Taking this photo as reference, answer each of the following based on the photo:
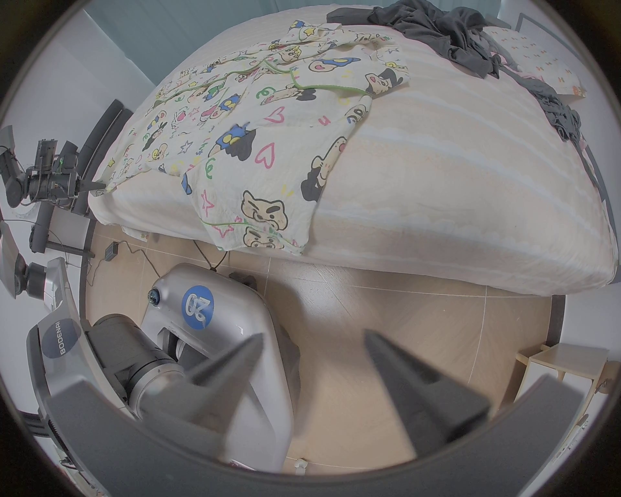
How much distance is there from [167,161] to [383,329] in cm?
63.7

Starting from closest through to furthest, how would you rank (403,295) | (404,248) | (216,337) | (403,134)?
(403,134) < (404,248) < (216,337) < (403,295)

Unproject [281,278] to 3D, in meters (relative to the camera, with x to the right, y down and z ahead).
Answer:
(-0.095, 0.097, 0.552)

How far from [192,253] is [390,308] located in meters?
0.791

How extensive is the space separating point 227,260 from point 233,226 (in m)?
0.493

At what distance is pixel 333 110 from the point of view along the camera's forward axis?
0.124 metres

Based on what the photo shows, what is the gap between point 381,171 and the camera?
0.401 feet

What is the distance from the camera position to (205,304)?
30.8cm

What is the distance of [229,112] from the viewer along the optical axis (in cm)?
15.5

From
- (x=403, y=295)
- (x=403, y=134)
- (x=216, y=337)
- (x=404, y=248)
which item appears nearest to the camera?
(x=403, y=134)

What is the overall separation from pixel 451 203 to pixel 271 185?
0.511 feet

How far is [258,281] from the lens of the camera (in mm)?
564

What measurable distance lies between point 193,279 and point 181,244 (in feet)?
1.504

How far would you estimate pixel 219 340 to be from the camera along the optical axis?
28.6 centimetres

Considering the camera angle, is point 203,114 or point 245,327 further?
point 245,327

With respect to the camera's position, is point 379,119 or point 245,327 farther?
point 245,327

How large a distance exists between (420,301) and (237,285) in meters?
0.531

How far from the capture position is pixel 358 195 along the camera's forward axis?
13.0cm

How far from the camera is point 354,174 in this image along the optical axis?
4.96 inches

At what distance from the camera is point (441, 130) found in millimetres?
113

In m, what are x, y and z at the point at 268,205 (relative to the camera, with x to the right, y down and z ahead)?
(-0.037, -0.039, 0.146)

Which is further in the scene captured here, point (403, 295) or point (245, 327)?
point (403, 295)

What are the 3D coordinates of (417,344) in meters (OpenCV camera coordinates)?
(0.346, 0.307, 0.440)
